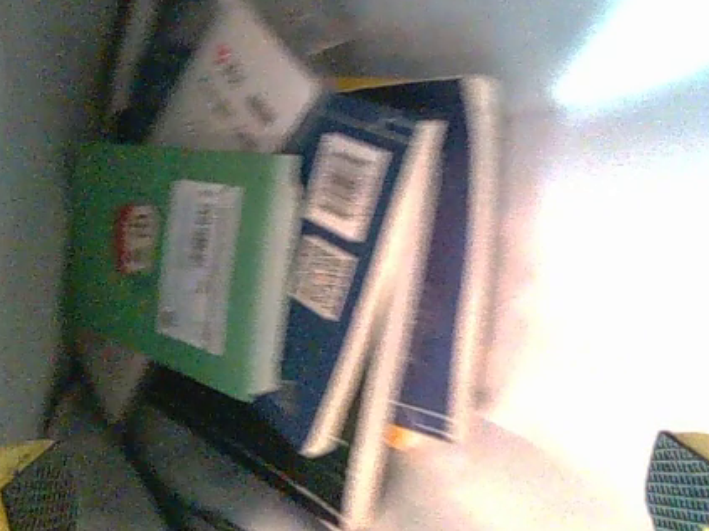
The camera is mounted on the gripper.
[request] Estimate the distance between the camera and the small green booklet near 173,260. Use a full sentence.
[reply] The depth of the small green booklet near 173,260 is 10.9 in.
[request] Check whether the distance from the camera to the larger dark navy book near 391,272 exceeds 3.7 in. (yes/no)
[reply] Yes
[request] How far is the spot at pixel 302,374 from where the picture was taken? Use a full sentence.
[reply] Along the camera's viewing axis, the spot at pixel 302,374 is 9.7 in out.
